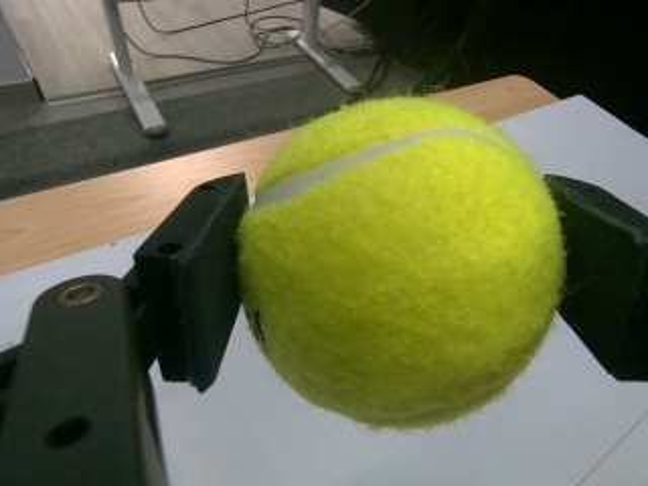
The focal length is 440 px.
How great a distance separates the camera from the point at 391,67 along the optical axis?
1983 mm

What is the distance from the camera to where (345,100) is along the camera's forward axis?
1764 mm

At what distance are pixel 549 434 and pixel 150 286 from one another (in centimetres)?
27.6

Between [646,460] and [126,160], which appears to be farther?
[126,160]

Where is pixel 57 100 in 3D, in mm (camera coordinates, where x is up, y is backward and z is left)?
(486, -1574, 900)

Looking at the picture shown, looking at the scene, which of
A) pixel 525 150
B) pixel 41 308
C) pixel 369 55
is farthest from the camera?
pixel 369 55

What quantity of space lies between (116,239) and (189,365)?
31.4 centimetres

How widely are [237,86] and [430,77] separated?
0.753 metres

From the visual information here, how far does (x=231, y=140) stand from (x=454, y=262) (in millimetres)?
1527

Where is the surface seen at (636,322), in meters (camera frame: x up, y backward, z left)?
(-0.015, -0.075, -0.057)

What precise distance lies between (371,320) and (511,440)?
0.237 m

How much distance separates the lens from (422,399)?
81mm

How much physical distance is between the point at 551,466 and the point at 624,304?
22.7 cm

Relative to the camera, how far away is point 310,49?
1.962 meters

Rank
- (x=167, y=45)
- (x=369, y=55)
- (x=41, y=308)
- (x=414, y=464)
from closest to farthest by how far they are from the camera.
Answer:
1. (x=41, y=308)
2. (x=414, y=464)
3. (x=167, y=45)
4. (x=369, y=55)

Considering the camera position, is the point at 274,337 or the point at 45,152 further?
the point at 45,152

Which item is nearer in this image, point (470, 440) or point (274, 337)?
point (274, 337)

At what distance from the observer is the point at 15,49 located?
147.3 centimetres

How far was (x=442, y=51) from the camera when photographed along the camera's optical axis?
5.595ft

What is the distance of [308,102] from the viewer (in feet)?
5.715

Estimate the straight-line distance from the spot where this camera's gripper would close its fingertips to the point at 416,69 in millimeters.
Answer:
1971

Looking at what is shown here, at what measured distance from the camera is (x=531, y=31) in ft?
4.462

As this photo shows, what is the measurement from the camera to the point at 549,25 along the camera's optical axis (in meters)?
1.297

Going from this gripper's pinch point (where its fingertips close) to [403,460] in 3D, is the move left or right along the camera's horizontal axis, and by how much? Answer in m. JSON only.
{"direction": "right", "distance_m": 0.031}

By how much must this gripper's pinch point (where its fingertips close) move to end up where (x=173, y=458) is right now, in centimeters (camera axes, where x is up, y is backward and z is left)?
(-11.8, -13.0, 9.3)

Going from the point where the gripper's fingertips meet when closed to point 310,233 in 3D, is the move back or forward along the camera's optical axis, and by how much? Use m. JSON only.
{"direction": "back", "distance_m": 0.027}

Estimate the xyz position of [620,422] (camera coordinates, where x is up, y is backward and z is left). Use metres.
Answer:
(-0.119, -0.272, -0.196)
